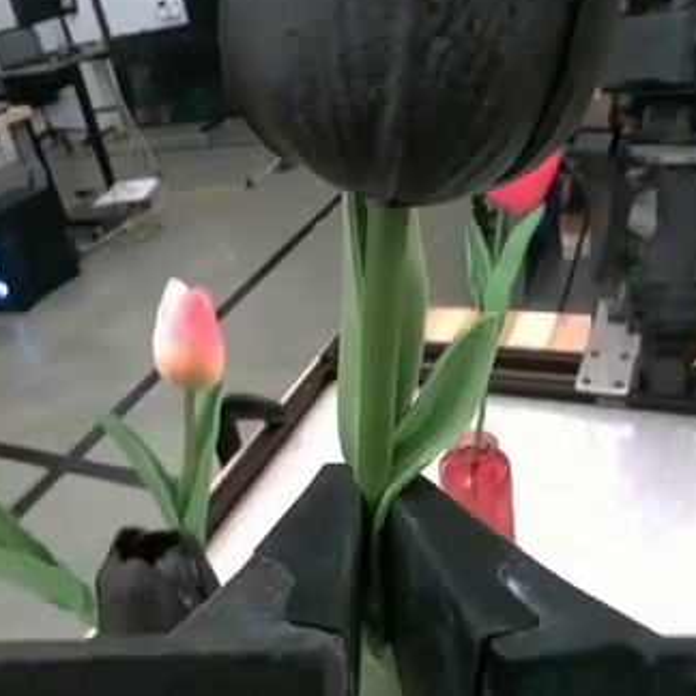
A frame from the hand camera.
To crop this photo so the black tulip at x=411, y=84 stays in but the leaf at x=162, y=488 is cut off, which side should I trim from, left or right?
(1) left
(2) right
1
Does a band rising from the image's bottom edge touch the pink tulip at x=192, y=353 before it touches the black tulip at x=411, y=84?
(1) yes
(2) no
1
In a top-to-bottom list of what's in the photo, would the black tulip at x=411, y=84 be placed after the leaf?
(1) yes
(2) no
2
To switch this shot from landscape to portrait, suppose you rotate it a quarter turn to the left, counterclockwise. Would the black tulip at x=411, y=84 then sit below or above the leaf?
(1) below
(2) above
2
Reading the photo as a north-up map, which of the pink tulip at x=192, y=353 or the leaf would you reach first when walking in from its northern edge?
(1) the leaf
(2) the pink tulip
2
